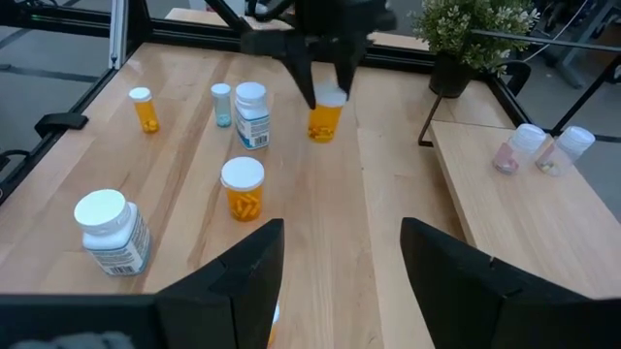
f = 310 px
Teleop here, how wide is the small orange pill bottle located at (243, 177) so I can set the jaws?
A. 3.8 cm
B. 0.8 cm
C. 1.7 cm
A.
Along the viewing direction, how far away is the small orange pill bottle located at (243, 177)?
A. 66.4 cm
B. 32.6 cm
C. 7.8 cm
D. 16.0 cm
B.
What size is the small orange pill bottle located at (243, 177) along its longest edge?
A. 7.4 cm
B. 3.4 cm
A.
